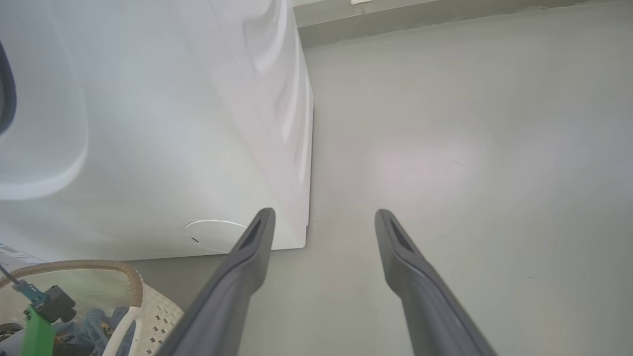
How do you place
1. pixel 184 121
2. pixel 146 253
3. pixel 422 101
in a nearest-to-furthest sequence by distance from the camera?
pixel 184 121 < pixel 146 253 < pixel 422 101

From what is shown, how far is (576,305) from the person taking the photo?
0.291 m

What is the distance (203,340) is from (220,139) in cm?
19.7

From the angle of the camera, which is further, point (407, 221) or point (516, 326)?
point (407, 221)

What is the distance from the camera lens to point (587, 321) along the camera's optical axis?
0.278 m

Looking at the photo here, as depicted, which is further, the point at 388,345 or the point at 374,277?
the point at 374,277

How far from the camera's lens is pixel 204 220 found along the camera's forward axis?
33.0cm

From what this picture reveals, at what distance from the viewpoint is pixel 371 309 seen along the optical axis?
1.125 ft

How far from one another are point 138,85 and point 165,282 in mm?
373

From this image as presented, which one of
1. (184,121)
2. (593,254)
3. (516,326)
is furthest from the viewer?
(593,254)

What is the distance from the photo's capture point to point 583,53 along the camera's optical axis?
2.004ft

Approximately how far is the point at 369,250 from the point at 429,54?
641 mm

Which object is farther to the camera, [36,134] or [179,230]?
[179,230]

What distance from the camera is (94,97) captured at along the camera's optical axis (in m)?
0.196

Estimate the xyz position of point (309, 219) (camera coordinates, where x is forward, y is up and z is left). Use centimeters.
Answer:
(46.4, -7.8, 1.3)

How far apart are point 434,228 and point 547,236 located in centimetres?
15.8

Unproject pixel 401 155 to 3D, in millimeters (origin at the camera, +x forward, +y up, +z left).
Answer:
(519, 46, -175)

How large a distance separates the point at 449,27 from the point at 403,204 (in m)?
0.719

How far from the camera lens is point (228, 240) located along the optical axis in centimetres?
37.5

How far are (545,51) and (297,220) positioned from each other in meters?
0.789

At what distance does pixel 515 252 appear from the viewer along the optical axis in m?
0.350

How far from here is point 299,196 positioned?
0.405 metres

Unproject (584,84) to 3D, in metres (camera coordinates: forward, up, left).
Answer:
(0.539, 0.208, -0.595)
